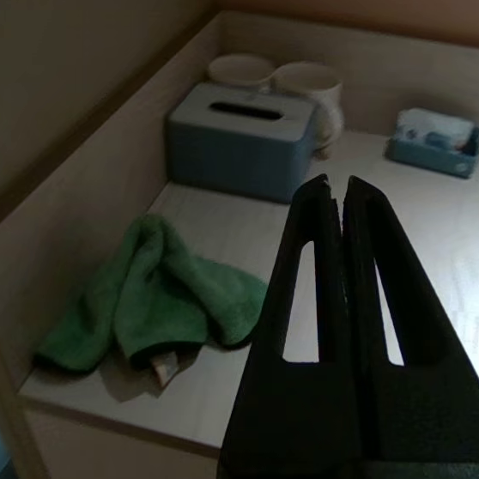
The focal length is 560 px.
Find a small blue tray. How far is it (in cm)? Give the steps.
Location: (444, 160)
Endpoints: (388, 143), (478, 153)
Apparent size = √((478 − 388)² + (153 − 143)²) = 91 px
Physical size ≈ 12.1 cm
Depth = focal length × physical size ÷ apparent size = 560 × 12.1 ÷ 91 = 74.5 cm
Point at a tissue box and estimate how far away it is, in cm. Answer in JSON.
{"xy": [241, 130], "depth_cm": 62.1}
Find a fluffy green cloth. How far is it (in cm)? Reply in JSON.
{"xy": [161, 298], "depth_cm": 48.2}
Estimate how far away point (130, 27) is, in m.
0.54
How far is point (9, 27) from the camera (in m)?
0.37
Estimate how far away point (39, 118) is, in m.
0.43
